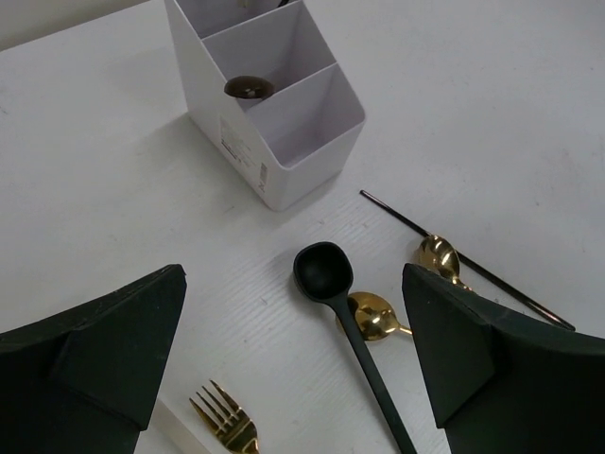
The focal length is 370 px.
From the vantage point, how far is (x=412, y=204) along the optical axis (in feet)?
1.18

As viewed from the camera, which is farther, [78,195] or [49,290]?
[78,195]

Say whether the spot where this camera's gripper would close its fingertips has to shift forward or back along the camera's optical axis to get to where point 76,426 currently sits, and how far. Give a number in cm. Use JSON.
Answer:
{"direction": "back", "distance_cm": 6.8}

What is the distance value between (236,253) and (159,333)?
0.607ft

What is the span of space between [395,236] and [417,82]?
208 millimetres

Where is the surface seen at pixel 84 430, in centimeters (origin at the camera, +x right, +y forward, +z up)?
(-5.1, 8.5, -4.6)

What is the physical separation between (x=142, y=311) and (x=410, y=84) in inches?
16.16

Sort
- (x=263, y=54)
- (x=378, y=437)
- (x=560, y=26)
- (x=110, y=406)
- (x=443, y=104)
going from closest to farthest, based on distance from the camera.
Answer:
(x=110, y=406), (x=378, y=437), (x=263, y=54), (x=443, y=104), (x=560, y=26)

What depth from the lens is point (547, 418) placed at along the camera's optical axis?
2.51 inches

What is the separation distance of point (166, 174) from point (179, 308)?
0.21 metres

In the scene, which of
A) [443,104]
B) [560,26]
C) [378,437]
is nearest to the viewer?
[378,437]

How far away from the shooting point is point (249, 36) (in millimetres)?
277

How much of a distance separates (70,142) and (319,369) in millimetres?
292

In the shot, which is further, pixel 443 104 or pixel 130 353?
pixel 443 104

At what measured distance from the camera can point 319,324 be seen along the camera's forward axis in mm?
297

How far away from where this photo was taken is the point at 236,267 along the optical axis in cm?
30.6

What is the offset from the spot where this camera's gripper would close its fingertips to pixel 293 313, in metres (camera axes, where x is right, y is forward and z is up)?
(-0.004, 0.148, -0.049)

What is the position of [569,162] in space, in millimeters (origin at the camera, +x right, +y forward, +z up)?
(303, 419, 80)

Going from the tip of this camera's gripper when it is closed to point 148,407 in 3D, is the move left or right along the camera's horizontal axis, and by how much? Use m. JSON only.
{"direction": "left", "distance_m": 0.044}

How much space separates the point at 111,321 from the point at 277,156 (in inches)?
10.17

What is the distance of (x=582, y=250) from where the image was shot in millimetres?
371

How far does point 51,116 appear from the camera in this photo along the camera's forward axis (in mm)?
336

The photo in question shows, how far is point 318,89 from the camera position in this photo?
30.4 centimetres

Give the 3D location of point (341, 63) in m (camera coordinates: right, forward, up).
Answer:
(0.042, 0.427, 0.195)

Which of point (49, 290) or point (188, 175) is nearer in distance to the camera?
point (49, 290)

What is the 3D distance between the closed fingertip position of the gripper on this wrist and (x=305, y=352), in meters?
0.16

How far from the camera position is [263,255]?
1.028 feet
